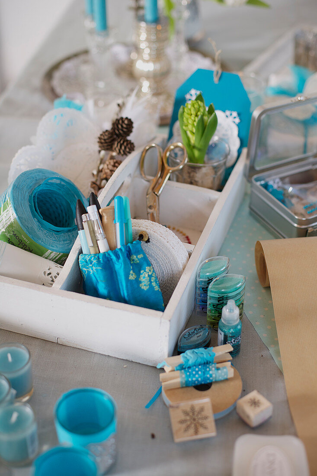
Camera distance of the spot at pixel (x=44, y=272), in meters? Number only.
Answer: 0.793
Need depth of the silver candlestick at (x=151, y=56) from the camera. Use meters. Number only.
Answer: 1.114
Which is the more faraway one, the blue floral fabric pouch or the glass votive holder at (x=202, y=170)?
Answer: glass votive holder
